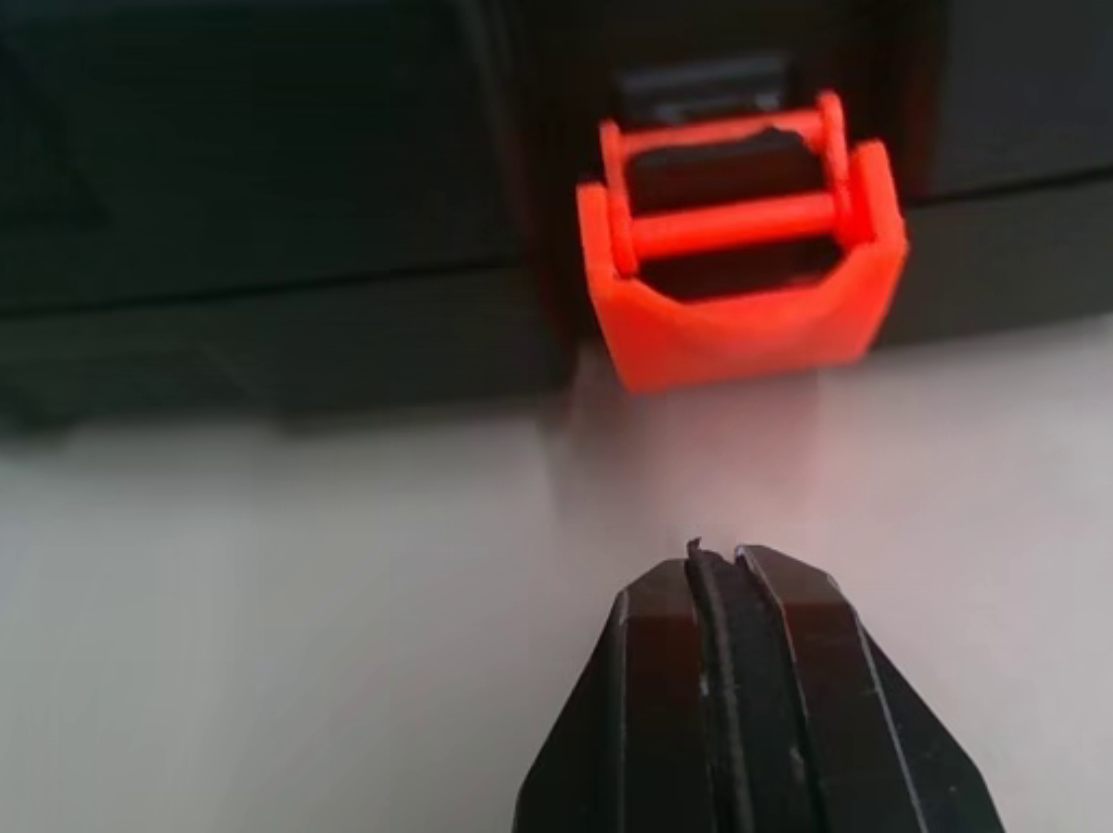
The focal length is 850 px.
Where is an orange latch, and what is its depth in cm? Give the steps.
Location: (670, 342)
Endpoints: (585, 262), (900, 218)
Size in the image = √((900 - 585)² + (262 - 218)²) = 318 px
Actual size ≈ 2.8 cm
Distance from the camera = focal length × actual size / size in the image = 850 × 2.8 / 318 = 7.5 cm
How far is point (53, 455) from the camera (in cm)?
11.4
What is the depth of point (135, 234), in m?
0.079
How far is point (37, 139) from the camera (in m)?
0.070
